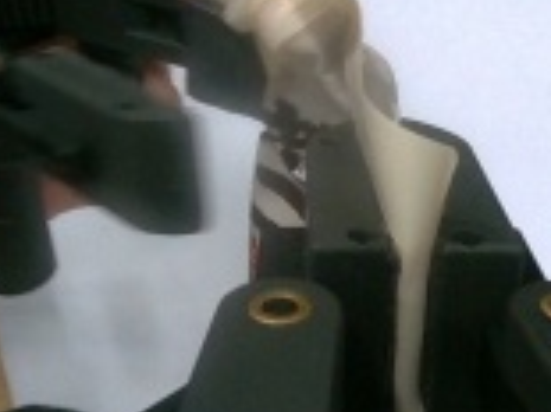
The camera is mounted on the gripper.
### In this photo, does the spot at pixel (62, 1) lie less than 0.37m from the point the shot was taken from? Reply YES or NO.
YES

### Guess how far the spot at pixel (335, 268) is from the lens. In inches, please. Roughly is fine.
Approximately 3in

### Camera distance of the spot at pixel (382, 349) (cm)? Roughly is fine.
Approximately 8cm

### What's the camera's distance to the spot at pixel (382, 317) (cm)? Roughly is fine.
Approximately 8cm

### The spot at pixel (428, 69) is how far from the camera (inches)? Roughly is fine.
Approximately 19in

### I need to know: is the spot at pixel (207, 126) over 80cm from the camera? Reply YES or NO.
NO

